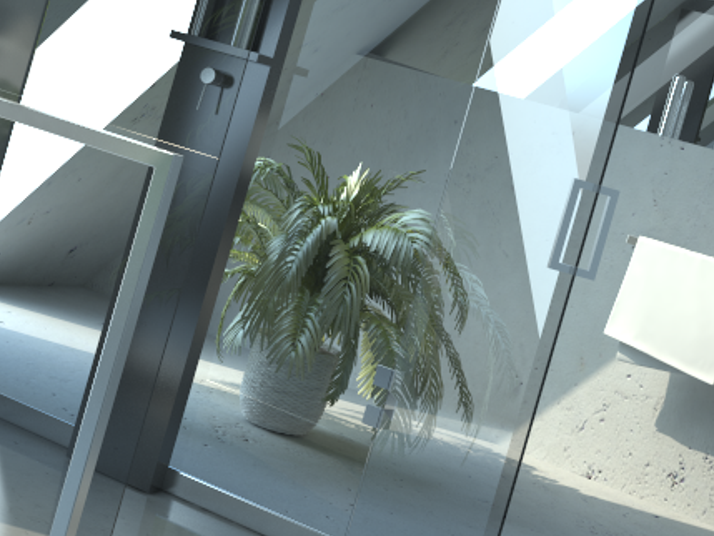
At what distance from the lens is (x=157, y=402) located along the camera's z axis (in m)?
3.57

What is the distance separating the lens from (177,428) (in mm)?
3606

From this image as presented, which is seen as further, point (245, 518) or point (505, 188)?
point (245, 518)

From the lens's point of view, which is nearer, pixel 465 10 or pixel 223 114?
pixel 223 114

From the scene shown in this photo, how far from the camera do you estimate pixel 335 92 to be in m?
3.47

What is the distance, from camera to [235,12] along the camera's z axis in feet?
7.97

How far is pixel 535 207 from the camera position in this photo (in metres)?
2.65

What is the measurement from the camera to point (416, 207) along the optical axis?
3371 millimetres

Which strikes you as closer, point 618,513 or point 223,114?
point 223,114

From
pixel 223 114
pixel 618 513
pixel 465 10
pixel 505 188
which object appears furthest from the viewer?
pixel 618 513

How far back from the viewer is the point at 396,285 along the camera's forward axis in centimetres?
339

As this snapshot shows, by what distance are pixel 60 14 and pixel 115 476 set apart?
31.7 inches

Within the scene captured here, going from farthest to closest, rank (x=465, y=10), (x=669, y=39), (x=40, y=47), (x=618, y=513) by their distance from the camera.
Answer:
(x=669, y=39), (x=618, y=513), (x=465, y=10), (x=40, y=47)

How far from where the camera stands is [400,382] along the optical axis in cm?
330

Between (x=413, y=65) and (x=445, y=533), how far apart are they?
3.82 feet

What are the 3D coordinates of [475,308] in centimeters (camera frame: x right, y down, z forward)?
(23, 8, 286)

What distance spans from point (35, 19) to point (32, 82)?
114 mm

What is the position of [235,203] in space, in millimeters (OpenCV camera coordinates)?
(-290, -154, 3524)

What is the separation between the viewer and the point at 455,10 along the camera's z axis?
3.34 metres

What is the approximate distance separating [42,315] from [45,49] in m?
0.47

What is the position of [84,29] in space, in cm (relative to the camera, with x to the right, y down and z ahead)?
(-48, -42, 256)

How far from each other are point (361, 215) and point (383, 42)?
1.34ft

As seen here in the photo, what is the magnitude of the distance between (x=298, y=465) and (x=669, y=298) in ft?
6.29
